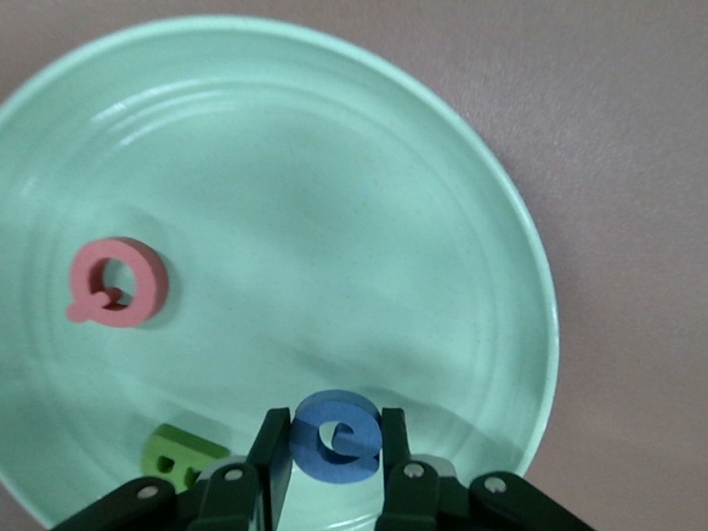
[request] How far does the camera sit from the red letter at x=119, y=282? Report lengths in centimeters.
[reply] About 17 centimeters
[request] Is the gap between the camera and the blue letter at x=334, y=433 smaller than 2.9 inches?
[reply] No
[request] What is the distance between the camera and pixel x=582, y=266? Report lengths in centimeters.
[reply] About 16 centimeters
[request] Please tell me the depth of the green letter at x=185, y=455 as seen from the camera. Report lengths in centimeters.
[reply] About 18 centimeters
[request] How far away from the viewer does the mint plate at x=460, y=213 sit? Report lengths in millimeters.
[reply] About 146 millimeters
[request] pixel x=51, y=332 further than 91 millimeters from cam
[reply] Yes
